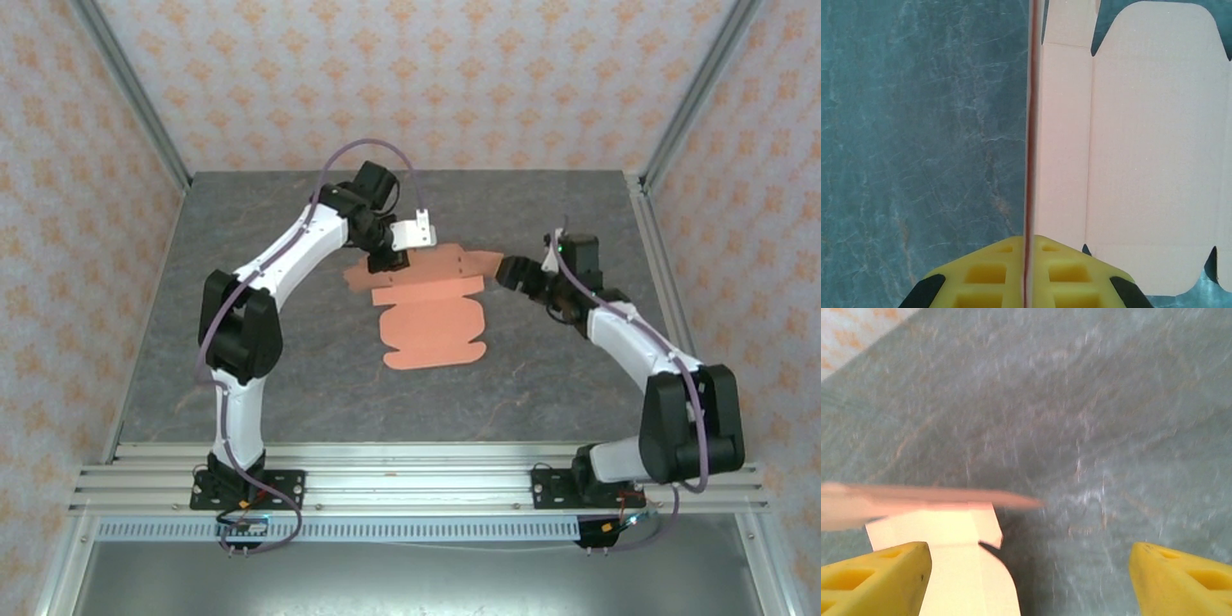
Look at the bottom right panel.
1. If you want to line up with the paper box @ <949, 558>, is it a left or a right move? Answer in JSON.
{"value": "left"}
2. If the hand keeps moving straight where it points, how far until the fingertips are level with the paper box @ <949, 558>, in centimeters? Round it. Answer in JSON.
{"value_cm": 10}
